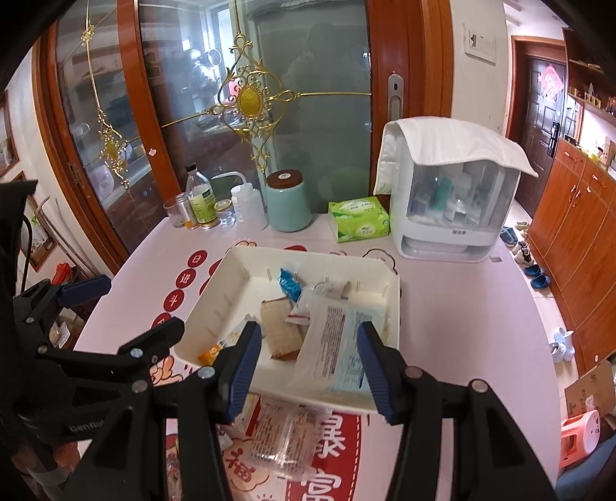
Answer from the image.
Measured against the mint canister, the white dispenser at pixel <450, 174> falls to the right in the image.
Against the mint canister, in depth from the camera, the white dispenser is closer.
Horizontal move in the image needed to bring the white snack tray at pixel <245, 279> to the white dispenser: right.
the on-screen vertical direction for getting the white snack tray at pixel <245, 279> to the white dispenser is up
